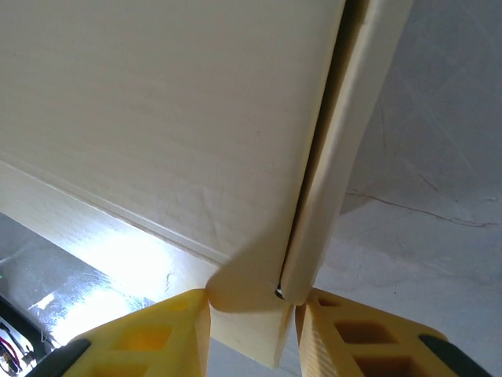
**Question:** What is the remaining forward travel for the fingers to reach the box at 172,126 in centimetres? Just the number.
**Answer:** 1.0

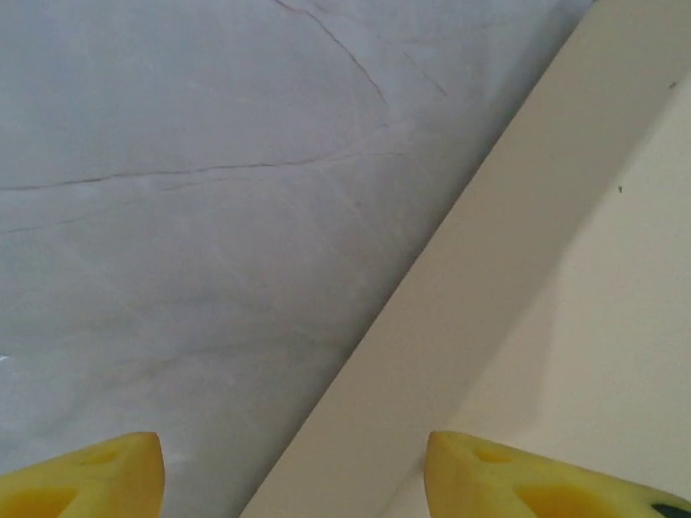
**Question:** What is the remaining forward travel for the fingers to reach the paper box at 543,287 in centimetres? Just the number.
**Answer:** 1.6

